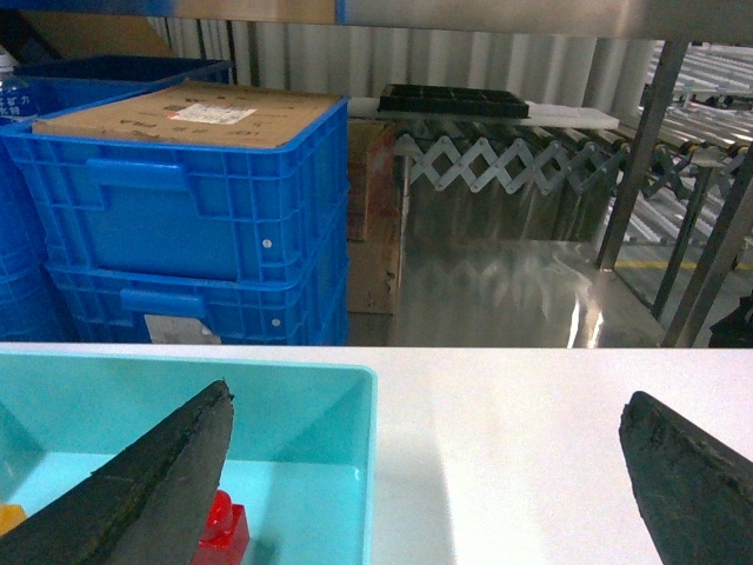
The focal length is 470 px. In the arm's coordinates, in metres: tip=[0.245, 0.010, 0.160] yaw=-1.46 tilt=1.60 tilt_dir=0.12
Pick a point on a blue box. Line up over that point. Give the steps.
Blue box: at (367, 394)
Going straight down, the gripper lands: below the image
Gap right in the image ≈ -0.019 m
Gap up in the image ≈ 0.187 m
Image right, in the arm's axes = (cos(yaw), sin(yaw)) = (cos(-1.46), sin(-1.46)) = (0.111, -0.994)
Image up, in the arm's axes = (-sin(yaw), cos(yaw)) = (0.994, 0.111)
Move = gap right × image right + gap up × image up = -0.019 × (0.111, -0.994) + 0.187 × (0.994, 0.111) = (0.184, 0.040) m
Target = tip + move = (0.245, 0.010) + (0.184, 0.040) = (0.429, 0.050) m
Length of the move = √(0.184² + 0.040²) = 0.188 m
Lined up before moving (within 0.02 m)? 0.188 ≥ 0.02, so no
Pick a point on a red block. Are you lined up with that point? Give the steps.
Red block: at (232, 531)
Going straight down, the gripper lands: below the image
Gap right in the image ≈ -0.101 m
Gap up in the image ≈ 0.109 m
Image right, in the arm's axes = (cos(yaw), sin(yaw)) = (cos(-1.46), sin(-1.46)) = (0.111, -0.994)
Image up, in the arm's axes = (-sin(yaw), cos(yaw)) = (0.994, 0.111)
Move = gap right × image right + gap up × image up = -0.101 × (0.111, -0.994) + 0.109 × (0.994, 0.111) = (0.097, 0.112) m
Target = tip + move = (0.245, 0.010) + (0.097, 0.112) = (0.342, 0.122) m
Length of the move = √(0.097² + 0.112²) = 0.148 m
Lined up (within 0.02 m)? 0.148 ≥ 0.02, so no
